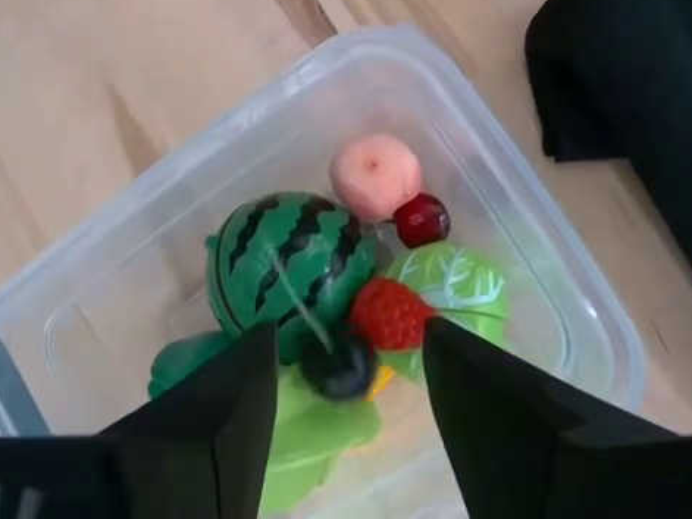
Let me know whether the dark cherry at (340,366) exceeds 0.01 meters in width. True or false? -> True
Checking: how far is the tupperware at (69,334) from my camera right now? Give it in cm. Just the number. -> 22.7
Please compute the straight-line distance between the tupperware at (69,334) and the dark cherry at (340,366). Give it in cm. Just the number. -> 15.0
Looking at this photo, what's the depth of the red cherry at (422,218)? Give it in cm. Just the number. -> 18.0
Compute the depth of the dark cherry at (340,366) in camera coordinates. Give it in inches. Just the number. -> 5.6
